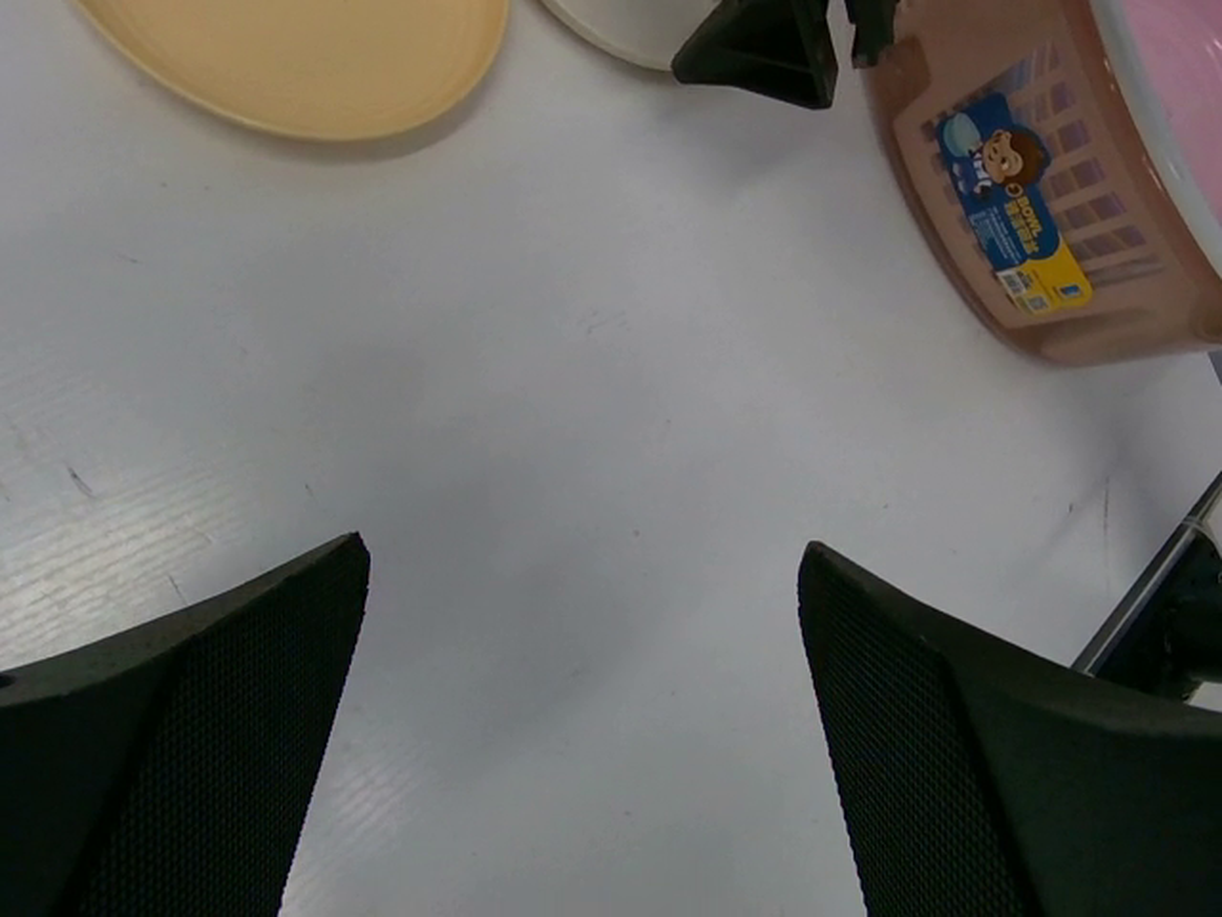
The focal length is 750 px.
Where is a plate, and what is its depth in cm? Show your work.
Location: (291, 67)
Edges: (144, 70), (487, 70)
Size in pixels = 487 - 144 = 343 px
Real size ≈ 14.6 cm
Depth = focal length × real size / size in pixels = 750 × 14.6 / 343 = 31.9 cm
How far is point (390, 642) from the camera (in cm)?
33.2
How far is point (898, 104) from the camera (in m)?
0.489
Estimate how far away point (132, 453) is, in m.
0.295
